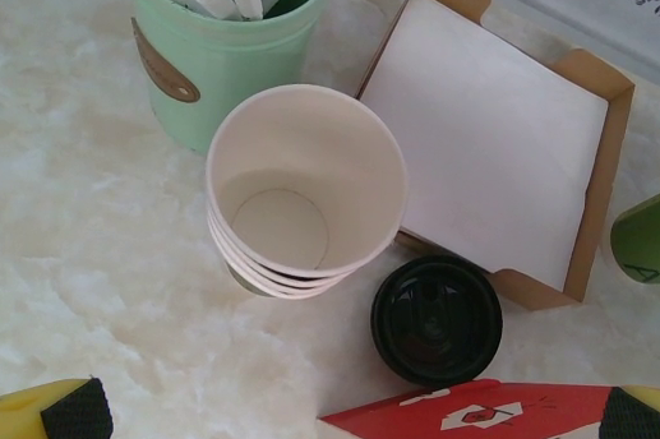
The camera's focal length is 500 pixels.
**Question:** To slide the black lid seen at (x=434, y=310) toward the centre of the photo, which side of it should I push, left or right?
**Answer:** Right

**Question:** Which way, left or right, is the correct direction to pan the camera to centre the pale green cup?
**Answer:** Left

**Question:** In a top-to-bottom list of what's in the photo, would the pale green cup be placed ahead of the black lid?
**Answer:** Yes

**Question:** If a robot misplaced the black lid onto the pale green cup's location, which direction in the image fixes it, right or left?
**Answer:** Right

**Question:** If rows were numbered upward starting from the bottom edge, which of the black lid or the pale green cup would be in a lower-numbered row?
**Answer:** The black lid

